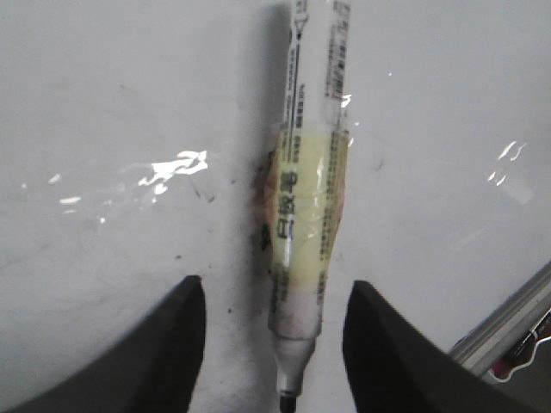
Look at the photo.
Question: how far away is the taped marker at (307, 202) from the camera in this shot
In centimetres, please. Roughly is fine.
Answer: It's 11cm away.

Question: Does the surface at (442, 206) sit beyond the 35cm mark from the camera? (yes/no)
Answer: No.

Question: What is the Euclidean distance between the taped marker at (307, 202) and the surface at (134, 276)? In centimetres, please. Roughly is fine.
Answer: That's roughly 5cm.

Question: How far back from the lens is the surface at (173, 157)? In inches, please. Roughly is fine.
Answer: About 5in from the camera.

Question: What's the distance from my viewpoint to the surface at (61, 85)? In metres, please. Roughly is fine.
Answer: About 0.10m.

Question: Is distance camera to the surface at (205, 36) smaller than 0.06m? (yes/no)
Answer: No.

